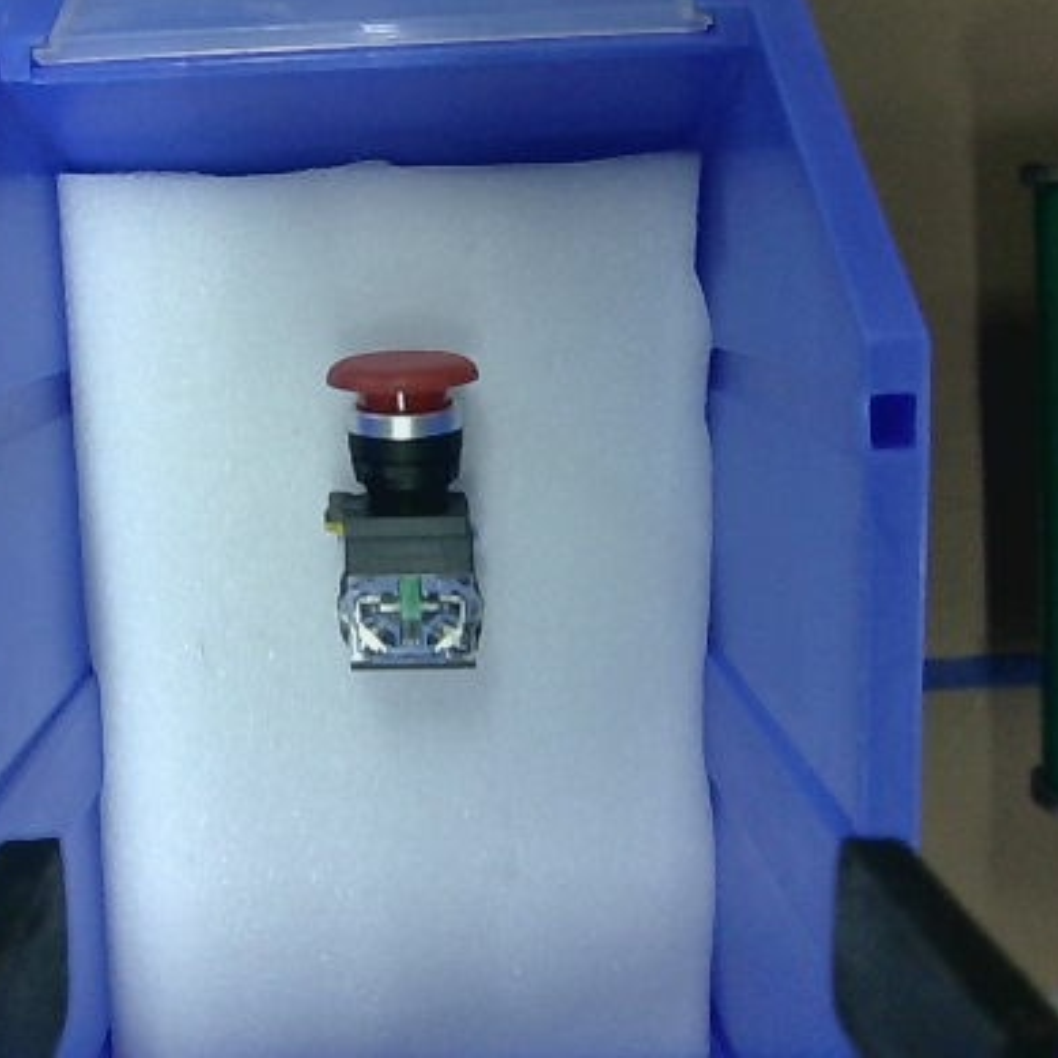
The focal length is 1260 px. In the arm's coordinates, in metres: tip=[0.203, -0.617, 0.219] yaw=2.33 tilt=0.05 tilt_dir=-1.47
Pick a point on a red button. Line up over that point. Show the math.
Red button: at (403, 515)
Going straight down, the gripper lands at: (441, 588)
Error right in the image: about -0.009 m
Error up in the image: about 0.018 m
Image right, in the arm's axes = (cos(yaw), sin(yaw)) = (cos(2.33), sin(2.33)) = (-0.688, 0.725)
Image up, in the arm's axes = (-sin(yaw), cos(yaw)) = (-0.725, -0.688)
Move = error right * image right + error up * image up = -0.009 * (-0.688, 0.725) + 0.018 * (-0.725, -0.688) = (-0.007, -0.019) m
Goal = tip + move = (0.203, -0.617) + (-0.007, -0.019) = (0.196, -0.636) m
Distance to move = sqrt((-0.007)^2 + (-0.019)^2) = 0.02025 m
Lined up before the move (within 0.02 m)? 0.02025 >= 0.02, so no
